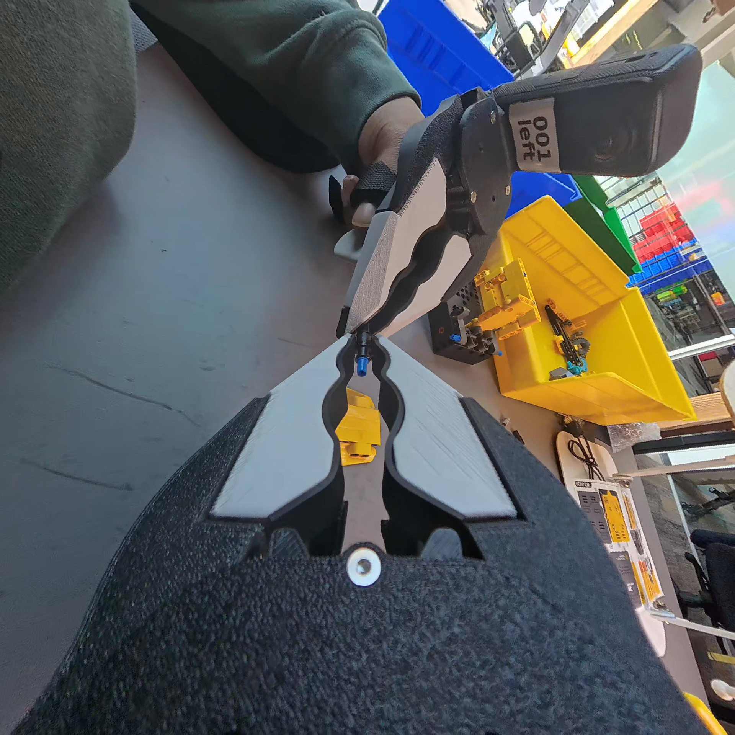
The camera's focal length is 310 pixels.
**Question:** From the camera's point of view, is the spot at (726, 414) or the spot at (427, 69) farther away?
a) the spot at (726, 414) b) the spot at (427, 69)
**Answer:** a

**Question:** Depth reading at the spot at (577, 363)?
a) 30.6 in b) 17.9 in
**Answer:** b

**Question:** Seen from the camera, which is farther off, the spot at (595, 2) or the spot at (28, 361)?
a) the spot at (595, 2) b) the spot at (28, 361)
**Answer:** a

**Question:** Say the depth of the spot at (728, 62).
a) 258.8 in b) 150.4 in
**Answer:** b

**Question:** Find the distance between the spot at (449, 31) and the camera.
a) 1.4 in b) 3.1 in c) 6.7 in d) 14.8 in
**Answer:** d

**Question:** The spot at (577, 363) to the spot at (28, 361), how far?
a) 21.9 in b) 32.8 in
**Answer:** a

